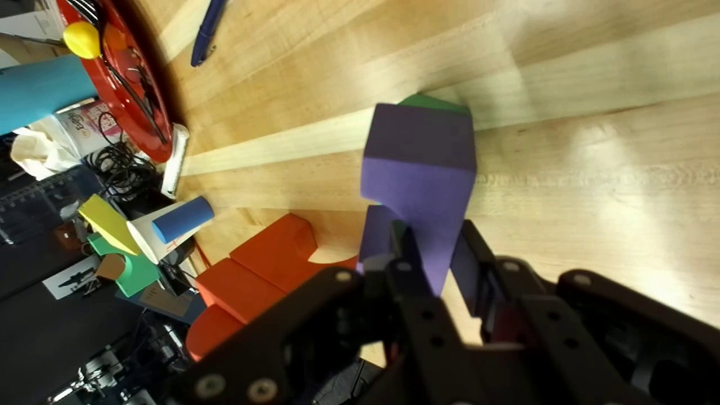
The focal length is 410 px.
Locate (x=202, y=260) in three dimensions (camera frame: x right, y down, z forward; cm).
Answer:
(-29.3, 10.7, 76.5)

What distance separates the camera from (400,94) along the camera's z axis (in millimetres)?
240

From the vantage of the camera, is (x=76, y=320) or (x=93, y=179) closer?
(x=93, y=179)

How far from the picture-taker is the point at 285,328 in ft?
0.314

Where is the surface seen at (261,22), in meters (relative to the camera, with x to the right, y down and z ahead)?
(-0.071, -0.130, 0.297)

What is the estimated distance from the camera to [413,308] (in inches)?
3.83

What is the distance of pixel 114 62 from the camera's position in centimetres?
55.2

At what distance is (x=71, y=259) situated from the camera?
5231 millimetres

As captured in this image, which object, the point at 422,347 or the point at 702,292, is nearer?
the point at 422,347

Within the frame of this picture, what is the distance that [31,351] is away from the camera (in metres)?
4.296

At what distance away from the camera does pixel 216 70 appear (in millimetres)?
377

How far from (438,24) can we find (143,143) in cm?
51.4

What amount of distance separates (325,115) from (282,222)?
147 mm

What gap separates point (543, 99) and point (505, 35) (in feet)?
0.109

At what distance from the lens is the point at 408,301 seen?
10.1 cm

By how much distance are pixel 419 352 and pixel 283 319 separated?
3.4 centimetres

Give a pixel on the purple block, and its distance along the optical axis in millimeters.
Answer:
(422,169), 148 millimeters

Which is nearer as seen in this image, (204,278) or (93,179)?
(204,278)
